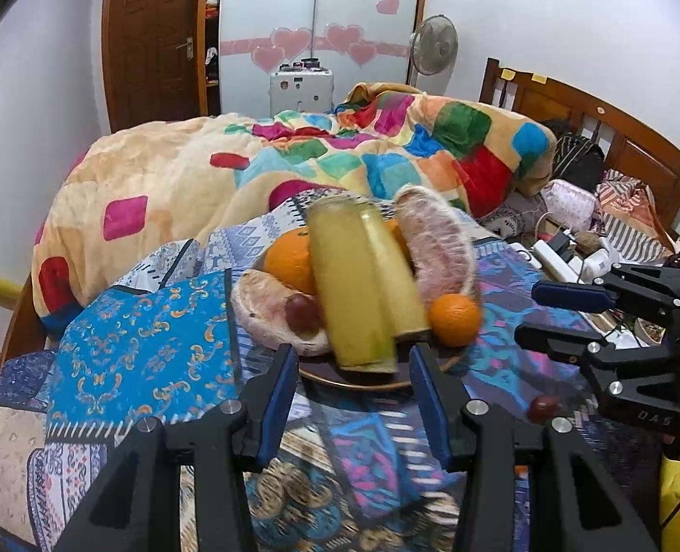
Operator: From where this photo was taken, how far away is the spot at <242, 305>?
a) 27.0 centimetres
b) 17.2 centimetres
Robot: b
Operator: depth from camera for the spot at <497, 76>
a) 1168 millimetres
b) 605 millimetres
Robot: a
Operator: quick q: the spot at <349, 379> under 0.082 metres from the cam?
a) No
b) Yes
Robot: a
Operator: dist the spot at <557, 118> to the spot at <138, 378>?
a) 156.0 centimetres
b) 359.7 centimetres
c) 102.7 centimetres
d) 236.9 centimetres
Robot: a
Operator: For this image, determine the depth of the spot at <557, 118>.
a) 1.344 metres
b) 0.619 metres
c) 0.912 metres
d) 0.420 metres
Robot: c
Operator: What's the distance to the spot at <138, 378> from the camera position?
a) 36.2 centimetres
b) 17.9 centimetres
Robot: b
